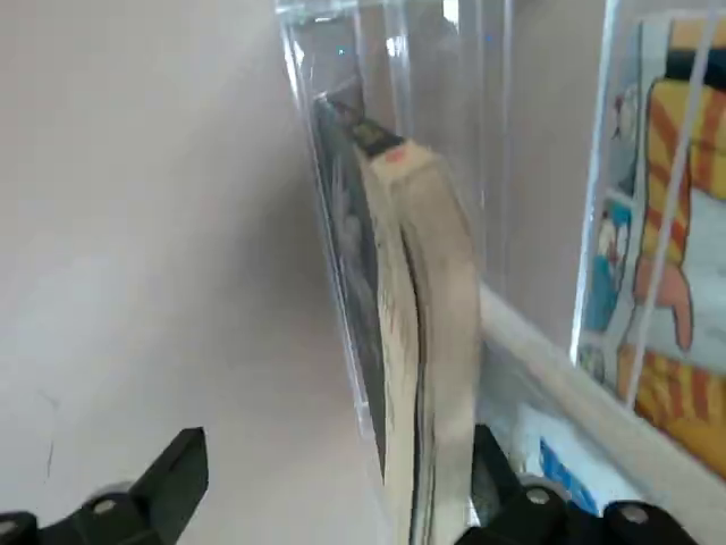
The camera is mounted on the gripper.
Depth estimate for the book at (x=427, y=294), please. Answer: 9.9 centimetres
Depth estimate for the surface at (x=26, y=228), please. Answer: 30.4 centimetres
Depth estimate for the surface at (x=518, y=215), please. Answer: 31.5 centimetres
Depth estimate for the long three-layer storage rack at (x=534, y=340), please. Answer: 17.2 centimetres
